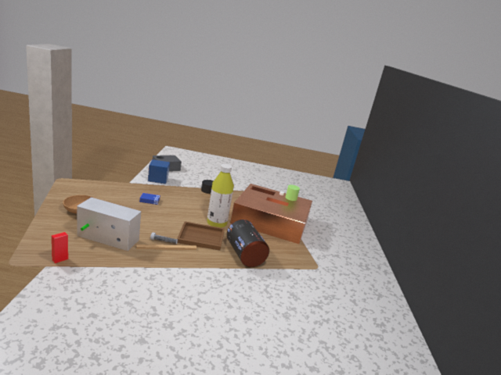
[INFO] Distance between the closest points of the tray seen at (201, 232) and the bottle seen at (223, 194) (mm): 18 mm
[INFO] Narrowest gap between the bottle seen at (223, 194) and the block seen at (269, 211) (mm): 8 mm
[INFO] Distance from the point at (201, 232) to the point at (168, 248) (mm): 120 mm
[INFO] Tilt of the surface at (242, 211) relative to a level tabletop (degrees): 90°
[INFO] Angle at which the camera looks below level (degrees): 23°
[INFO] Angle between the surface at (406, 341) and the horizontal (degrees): 0°
